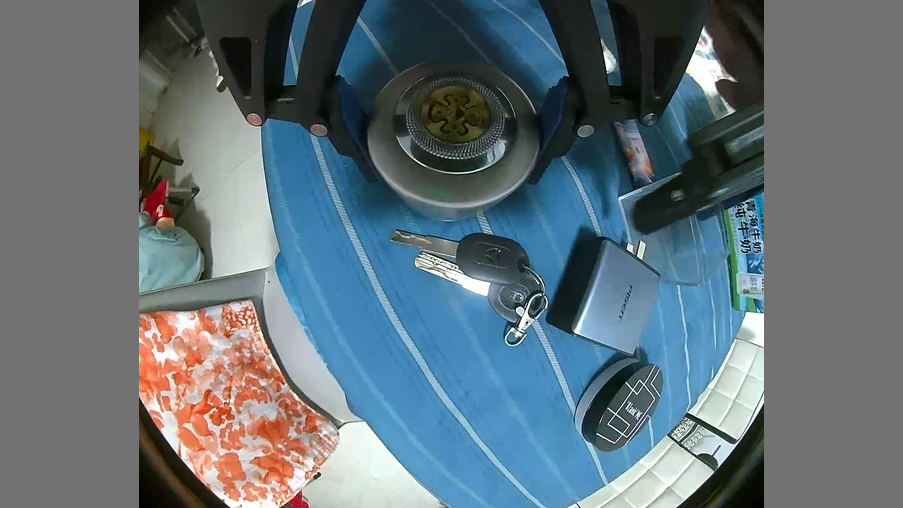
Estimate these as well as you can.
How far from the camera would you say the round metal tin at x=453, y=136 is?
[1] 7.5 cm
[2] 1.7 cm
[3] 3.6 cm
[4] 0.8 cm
[1]
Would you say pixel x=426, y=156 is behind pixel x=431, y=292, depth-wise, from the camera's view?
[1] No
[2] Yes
[1]
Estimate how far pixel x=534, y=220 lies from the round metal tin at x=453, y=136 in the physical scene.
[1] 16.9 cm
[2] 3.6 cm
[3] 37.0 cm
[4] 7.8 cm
[4]
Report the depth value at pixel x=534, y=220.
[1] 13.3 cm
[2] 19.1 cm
[1]
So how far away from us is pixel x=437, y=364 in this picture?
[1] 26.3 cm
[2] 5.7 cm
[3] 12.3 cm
[3]
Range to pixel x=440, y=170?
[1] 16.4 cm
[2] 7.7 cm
[2]
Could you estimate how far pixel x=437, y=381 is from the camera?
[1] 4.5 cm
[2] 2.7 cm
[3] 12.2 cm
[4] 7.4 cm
[3]
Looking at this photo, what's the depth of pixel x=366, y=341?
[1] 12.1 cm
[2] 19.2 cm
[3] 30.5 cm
[1]
